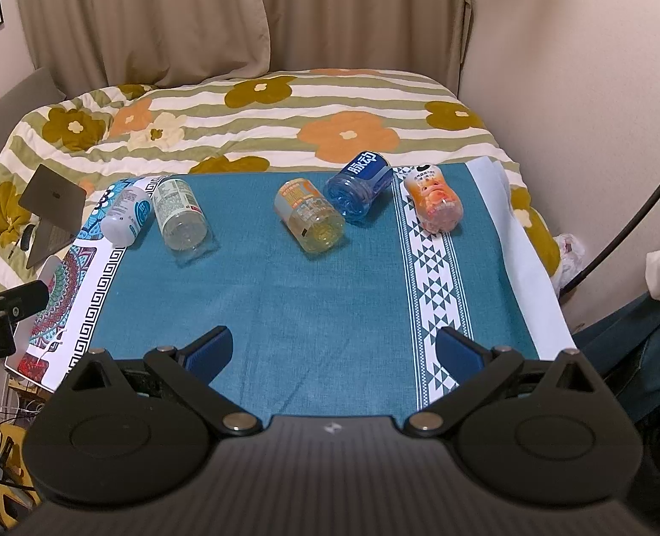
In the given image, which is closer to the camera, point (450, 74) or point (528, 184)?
point (528, 184)

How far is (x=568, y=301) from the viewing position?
2.490 ft

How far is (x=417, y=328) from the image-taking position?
333 millimetres

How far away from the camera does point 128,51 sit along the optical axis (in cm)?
106.0

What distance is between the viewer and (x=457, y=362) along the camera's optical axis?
0.111 metres

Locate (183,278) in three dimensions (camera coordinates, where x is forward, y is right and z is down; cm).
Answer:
(37.6, -18.8, 1.5)

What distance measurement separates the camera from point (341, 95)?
1.017m

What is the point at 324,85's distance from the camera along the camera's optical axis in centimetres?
105.5

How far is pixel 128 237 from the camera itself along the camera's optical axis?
387 mm

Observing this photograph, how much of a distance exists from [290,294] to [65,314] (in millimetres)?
341

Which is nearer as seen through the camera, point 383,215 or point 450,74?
point 383,215

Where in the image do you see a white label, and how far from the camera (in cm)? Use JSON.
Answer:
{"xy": [175, 199], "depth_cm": 37.1}

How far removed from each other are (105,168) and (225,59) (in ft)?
2.516

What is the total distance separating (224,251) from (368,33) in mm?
1340

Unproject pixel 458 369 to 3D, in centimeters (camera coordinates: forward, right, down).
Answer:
(10.9, 4.9, 3.9)

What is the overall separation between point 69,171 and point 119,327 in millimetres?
952

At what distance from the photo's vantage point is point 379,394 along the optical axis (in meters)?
0.292

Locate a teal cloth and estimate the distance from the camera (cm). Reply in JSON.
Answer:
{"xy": [285, 291], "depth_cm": 36.5}

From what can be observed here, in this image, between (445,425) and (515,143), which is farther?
(515,143)
